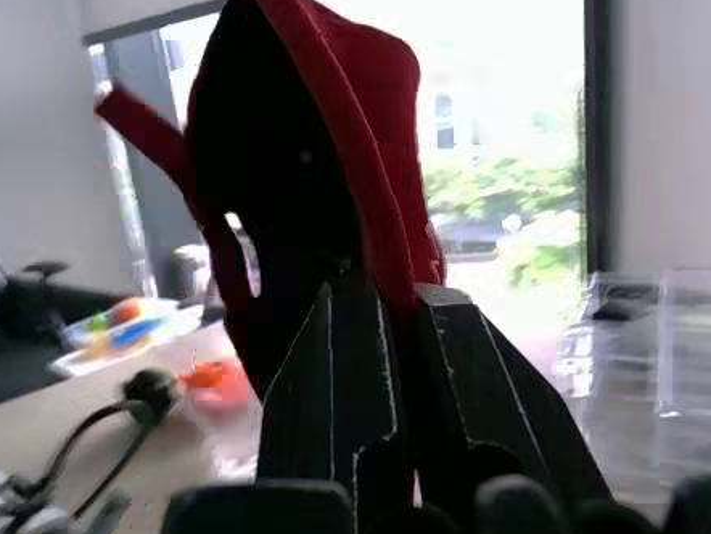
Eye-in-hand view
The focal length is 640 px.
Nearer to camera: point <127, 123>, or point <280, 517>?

Point <280, 517>.

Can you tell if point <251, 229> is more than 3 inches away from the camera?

Yes.

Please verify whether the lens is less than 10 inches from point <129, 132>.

Yes.

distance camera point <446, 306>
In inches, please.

3.4 inches.

